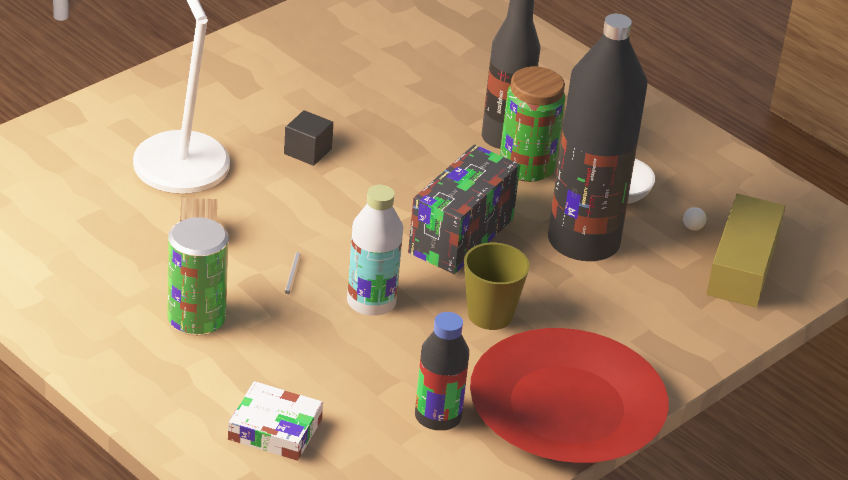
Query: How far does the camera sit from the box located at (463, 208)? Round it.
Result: 9 ft
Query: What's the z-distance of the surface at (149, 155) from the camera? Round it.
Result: 9 ft
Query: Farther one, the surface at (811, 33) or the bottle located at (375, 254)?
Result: the surface at (811, 33)
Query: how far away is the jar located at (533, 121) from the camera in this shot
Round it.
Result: 9 ft
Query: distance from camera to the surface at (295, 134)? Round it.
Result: 9 ft
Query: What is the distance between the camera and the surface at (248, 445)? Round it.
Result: 8 ft
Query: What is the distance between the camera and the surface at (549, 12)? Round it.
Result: 15 ft
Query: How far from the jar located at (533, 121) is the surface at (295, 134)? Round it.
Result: 1 ft
